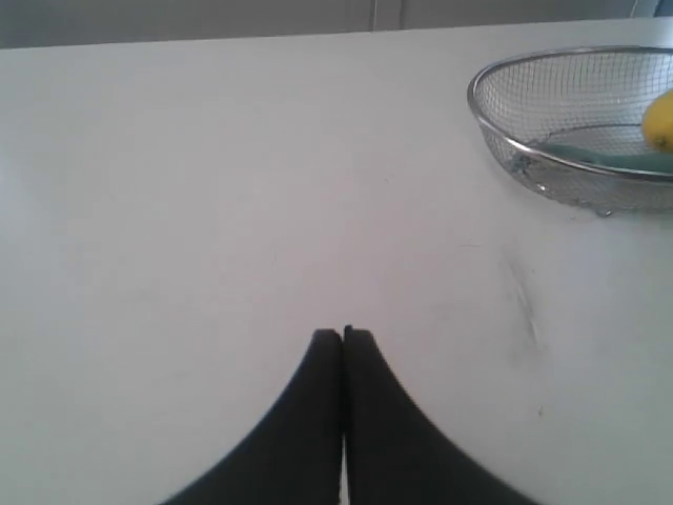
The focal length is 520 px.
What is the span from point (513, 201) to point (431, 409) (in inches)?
7.86

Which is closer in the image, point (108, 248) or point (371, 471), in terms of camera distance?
point (371, 471)

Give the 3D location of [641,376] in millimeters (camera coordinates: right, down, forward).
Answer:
(159, 76, 271)

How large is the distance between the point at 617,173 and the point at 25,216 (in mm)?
402

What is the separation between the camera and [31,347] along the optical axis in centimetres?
28.5

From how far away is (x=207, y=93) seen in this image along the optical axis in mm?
543

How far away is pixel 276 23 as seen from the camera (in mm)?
1001

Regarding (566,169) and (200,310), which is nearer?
(200,310)

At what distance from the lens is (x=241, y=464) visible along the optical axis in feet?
0.225

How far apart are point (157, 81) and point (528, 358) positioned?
47.0cm

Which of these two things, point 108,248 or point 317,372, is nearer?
point 317,372

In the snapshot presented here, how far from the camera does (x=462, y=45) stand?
25.98 inches

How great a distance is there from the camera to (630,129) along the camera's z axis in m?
0.471

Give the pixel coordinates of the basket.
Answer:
[495,125]

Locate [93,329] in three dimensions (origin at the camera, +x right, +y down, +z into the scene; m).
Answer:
(-0.137, 0.057, 0.295)

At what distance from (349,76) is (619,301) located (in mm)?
374

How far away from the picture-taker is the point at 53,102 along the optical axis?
20.53 inches

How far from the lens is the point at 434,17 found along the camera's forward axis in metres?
1.051
